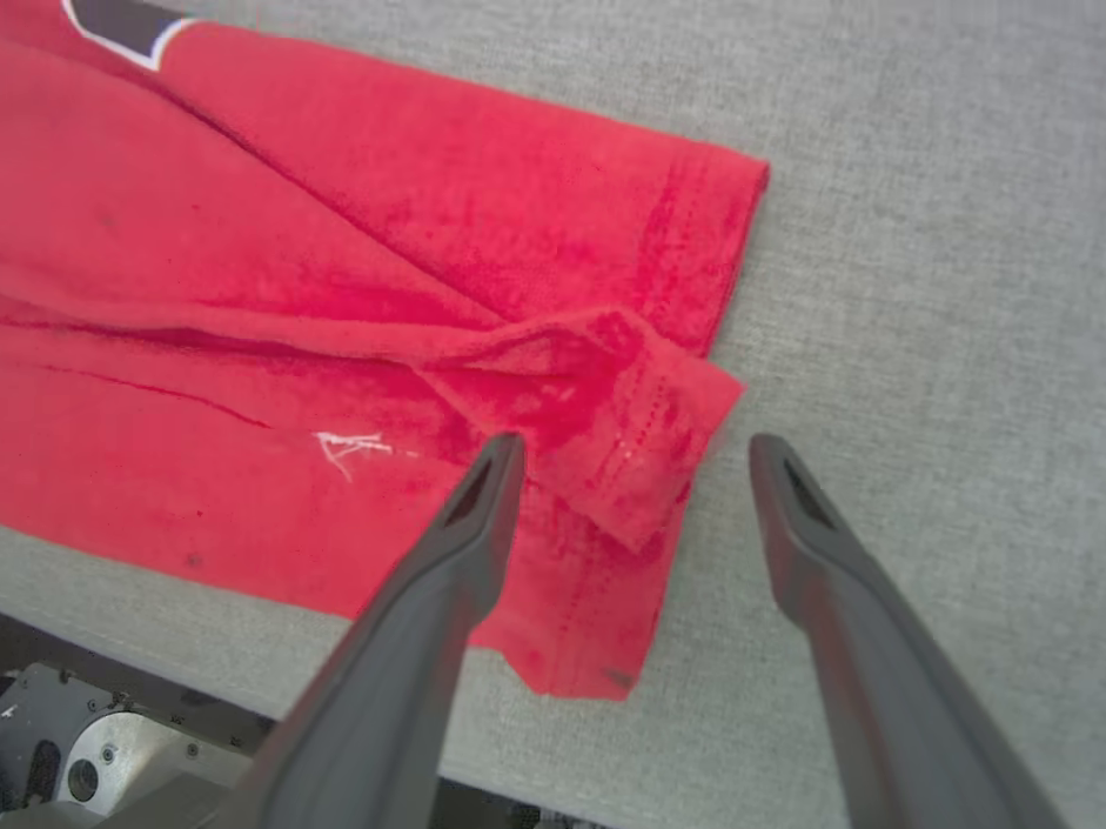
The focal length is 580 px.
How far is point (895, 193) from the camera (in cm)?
13.5
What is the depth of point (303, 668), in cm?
15.4
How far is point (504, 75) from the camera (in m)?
0.141
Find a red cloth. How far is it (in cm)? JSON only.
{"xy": [274, 262], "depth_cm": 13.7}
